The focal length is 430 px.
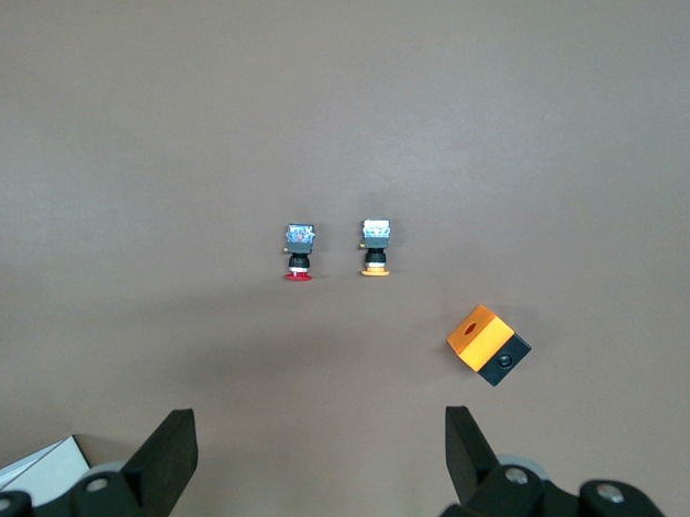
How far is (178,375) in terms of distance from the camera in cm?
63.5

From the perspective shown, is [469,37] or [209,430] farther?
[209,430]

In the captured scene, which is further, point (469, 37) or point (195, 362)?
point (195, 362)

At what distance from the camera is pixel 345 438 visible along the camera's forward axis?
2.111 ft

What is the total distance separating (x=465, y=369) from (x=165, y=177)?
51.5cm

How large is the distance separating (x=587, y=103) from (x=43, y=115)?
0.753 meters

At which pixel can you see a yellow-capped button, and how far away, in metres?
(376,251), 0.588 metres

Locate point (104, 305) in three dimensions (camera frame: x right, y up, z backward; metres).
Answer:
(-0.354, -0.070, -0.626)

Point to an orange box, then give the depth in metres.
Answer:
[487,345], 0.542 metres

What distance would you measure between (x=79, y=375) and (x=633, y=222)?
841 millimetres

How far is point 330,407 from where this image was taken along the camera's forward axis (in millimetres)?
638

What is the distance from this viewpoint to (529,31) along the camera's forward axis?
0.564m

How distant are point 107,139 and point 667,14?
77.7 centimetres

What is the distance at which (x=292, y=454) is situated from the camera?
0.649m

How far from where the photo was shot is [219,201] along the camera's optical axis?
60.3 cm

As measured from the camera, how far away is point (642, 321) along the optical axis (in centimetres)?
60.8

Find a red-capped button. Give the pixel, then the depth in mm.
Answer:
(299, 254), 587 mm

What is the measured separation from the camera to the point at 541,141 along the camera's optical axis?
0.582 m

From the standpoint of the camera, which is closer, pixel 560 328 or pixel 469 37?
pixel 469 37

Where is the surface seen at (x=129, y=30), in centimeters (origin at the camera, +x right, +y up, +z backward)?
(-29.3, 31.0, -57.6)
